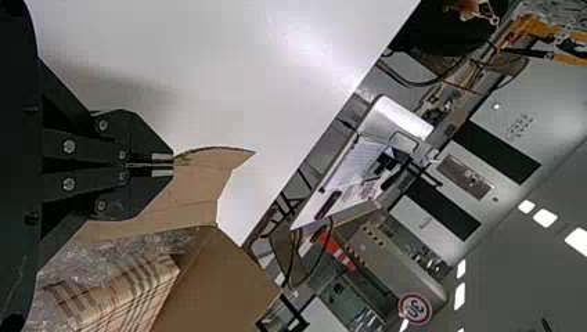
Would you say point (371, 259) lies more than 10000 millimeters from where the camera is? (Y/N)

N

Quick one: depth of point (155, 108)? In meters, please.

0.273 meters or so.

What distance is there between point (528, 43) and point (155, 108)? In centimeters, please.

The distance is about 832.5 centimeters.

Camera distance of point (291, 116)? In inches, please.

Maybe 16.9 inches.

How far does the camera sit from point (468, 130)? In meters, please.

The camera is 8.426 meters from point (468, 130).

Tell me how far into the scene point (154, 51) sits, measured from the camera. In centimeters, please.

The camera is 23.8 centimeters from point (154, 51).

